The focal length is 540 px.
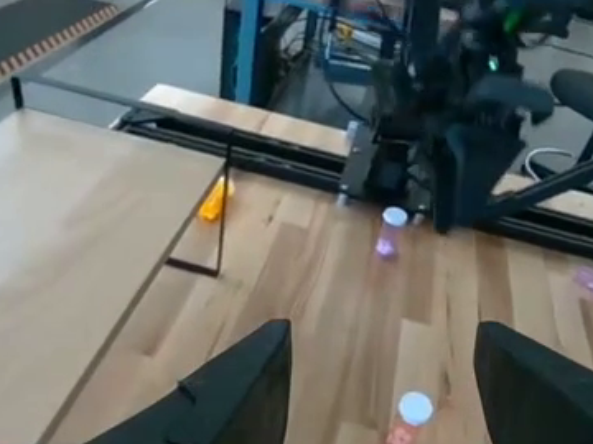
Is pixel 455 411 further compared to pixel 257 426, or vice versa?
pixel 455 411

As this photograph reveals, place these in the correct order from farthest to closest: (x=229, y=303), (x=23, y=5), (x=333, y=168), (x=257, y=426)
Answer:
(x=23, y=5) > (x=333, y=168) > (x=229, y=303) > (x=257, y=426)

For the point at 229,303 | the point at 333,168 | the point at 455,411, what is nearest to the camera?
the point at 455,411

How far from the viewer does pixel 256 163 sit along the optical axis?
76.2 centimetres

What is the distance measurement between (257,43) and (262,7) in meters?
0.117

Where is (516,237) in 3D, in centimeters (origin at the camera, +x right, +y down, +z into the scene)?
(30.7, 2.2, 71.9)

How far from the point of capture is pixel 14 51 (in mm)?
2809

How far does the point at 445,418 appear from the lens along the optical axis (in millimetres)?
481

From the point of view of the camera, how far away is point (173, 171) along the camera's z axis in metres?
0.477

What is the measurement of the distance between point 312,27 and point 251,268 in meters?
2.412

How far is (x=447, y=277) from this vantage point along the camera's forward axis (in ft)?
2.107

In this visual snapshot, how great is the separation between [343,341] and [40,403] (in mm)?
312

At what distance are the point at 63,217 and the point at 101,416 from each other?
0.169 meters

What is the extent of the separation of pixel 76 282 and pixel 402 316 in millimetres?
346

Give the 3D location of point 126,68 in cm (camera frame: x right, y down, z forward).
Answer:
(-84.9, -77.1, 281.3)

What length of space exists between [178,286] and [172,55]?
2687mm

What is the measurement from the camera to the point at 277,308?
0.566 m

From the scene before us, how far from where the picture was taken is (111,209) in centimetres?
42.6

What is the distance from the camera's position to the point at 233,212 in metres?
0.684

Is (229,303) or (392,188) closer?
(229,303)

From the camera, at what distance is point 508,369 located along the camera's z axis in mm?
86

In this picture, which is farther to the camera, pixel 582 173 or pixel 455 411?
pixel 582 173

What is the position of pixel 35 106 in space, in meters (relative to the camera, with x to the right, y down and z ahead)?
(-0.243, -0.108, 0.529)
